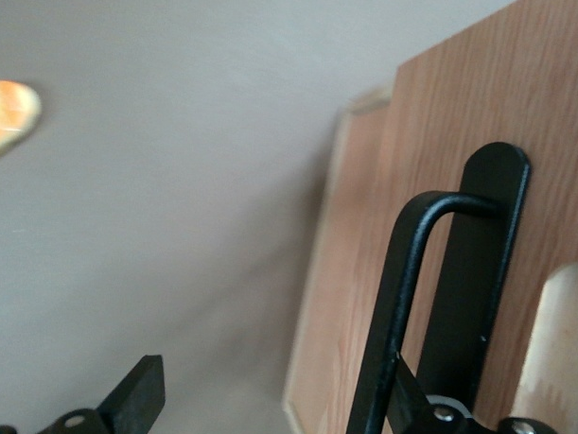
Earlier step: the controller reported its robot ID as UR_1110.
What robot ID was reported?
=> UR_1110
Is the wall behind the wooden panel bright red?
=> No, the wall is a plain grey colour.
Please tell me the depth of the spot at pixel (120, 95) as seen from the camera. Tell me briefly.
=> 32.9 centimetres from the camera.
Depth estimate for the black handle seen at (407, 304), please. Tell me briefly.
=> Somewhere near 12.3 centimetres.
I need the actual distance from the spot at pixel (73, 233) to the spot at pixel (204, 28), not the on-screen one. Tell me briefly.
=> Around 22.1 centimetres, point to point.
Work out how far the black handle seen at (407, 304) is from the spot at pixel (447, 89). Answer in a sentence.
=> The distance is about 13.2 centimetres.
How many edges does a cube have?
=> A cube has 12 edges.
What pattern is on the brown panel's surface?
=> It has fine, streaky wood grain lines.
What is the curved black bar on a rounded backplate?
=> It is a pull handle.
